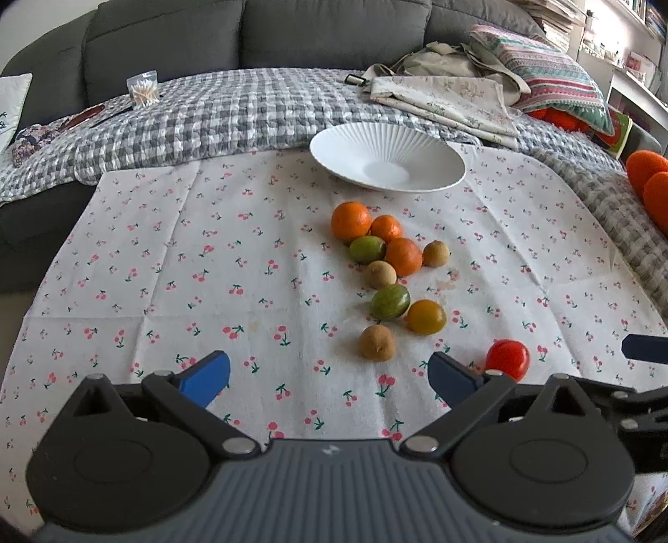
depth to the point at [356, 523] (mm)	40
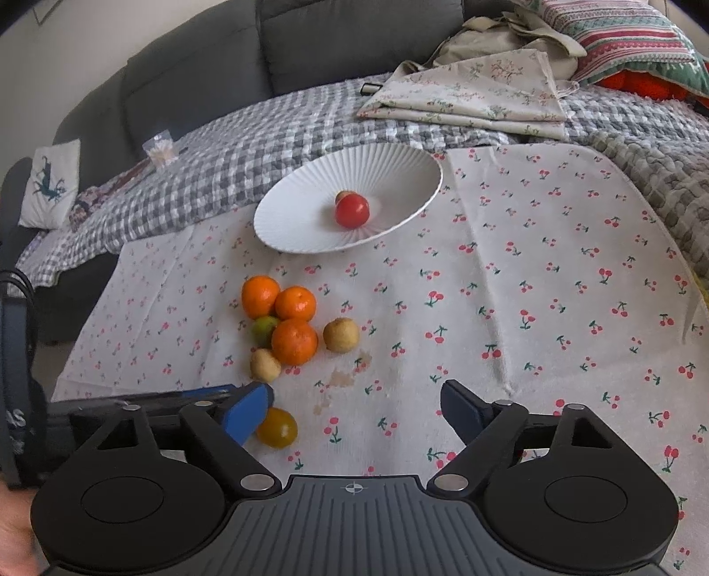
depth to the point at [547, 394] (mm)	188
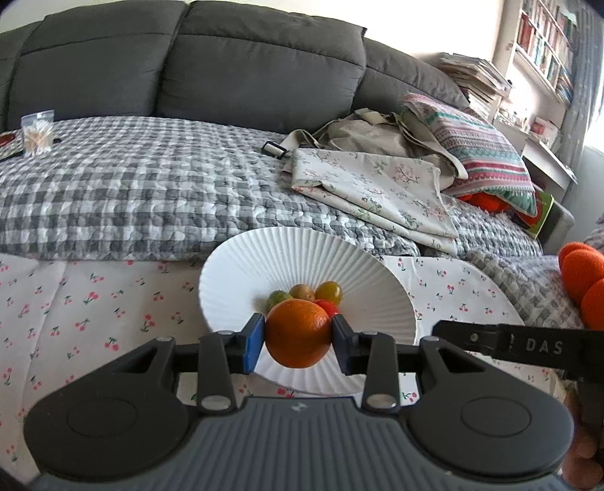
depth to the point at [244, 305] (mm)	259
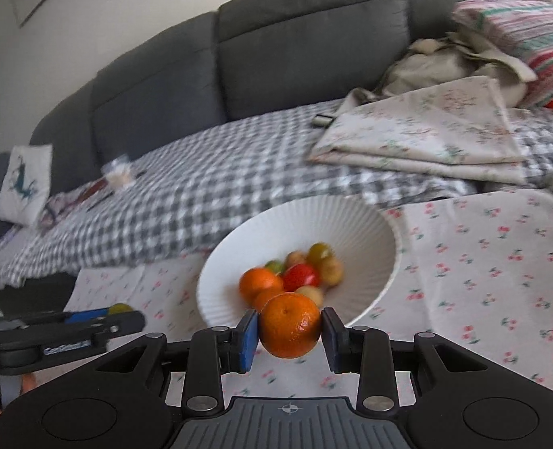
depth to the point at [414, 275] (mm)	279
